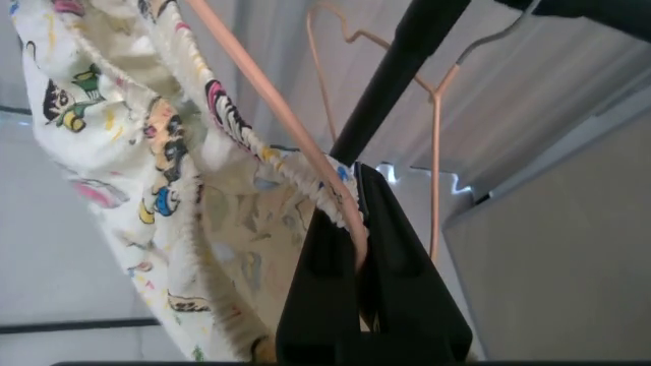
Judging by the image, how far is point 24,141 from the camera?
1099 mm

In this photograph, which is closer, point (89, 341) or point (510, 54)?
point (89, 341)

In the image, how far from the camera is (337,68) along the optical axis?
3.578ft

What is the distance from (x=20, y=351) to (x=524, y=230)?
1.56 metres

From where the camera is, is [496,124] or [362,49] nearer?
[362,49]

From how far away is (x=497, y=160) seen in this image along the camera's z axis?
5.179 feet

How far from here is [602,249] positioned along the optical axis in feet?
3.13

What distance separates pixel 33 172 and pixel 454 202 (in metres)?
1.70

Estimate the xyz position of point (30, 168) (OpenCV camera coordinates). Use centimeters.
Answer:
(-95.3, -4.8, 106.2)

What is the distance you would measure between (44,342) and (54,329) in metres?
0.03

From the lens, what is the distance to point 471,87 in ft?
3.92

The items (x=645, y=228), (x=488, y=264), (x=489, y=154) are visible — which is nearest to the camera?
(x=645, y=228)

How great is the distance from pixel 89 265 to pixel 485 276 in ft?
4.55

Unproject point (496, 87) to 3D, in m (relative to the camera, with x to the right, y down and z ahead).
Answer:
(0.660, -0.359, 1.230)

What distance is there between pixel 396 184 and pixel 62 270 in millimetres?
1288

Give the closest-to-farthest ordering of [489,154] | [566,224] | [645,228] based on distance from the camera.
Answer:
[645,228] → [566,224] → [489,154]

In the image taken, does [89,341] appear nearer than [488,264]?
Yes

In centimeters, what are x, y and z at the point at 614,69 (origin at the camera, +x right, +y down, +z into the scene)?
(98.5, -38.1, 108.7)

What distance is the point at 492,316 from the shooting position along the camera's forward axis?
1238 millimetres

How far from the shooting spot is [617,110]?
3.417ft

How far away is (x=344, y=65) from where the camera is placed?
1083 millimetres

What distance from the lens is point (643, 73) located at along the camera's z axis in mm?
969

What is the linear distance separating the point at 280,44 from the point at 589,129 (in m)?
1.08
